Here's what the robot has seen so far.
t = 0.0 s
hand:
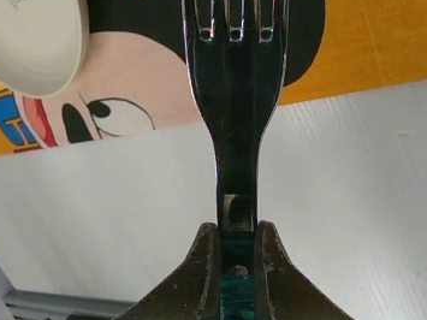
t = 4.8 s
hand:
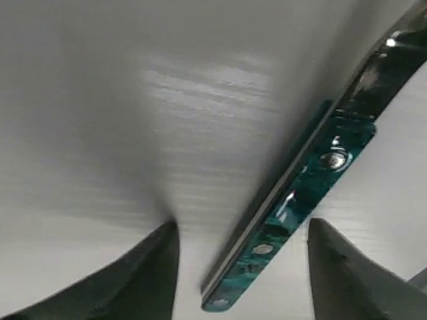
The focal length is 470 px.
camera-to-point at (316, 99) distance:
10.7 cm.
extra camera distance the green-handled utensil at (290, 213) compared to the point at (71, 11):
4.4 cm.
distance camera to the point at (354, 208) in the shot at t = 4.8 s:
14.7 cm.
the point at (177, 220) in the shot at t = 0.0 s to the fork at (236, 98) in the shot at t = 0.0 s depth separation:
35.2 cm.
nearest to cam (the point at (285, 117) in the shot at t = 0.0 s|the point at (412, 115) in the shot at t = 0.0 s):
The point at (412, 115) in the shot at t = 0.0 s.
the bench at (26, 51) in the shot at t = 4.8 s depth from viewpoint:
9.4 cm.
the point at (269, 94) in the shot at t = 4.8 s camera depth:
10.5 cm.
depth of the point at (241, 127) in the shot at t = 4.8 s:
11.3 cm.
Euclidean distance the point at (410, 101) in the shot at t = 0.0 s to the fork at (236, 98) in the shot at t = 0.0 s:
19.8 cm.
